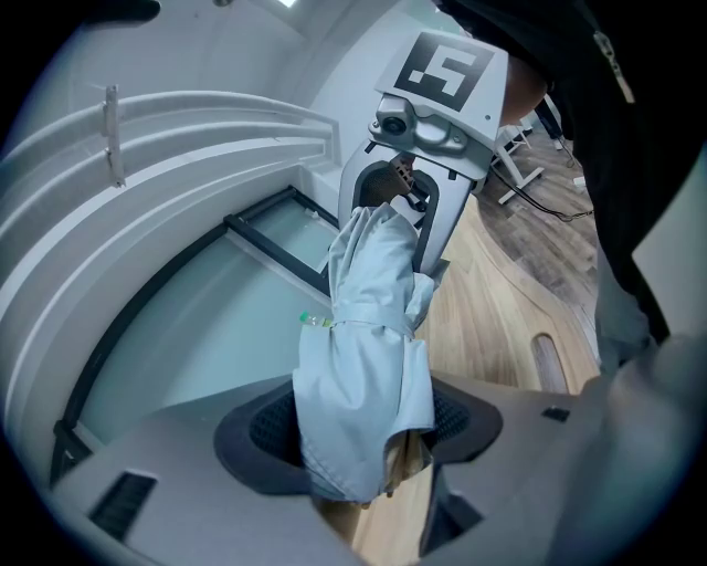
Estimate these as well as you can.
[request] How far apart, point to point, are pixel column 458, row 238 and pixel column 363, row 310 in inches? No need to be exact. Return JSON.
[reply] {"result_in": 19}
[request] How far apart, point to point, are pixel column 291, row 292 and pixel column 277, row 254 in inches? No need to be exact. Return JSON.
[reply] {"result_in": 11}
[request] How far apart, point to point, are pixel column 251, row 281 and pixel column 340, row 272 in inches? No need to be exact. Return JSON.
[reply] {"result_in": 44}
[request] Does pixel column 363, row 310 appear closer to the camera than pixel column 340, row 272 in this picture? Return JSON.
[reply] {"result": true}
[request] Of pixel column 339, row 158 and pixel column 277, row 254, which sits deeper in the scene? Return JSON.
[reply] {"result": "pixel column 339, row 158"}
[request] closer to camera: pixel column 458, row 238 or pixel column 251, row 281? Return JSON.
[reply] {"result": "pixel column 458, row 238"}
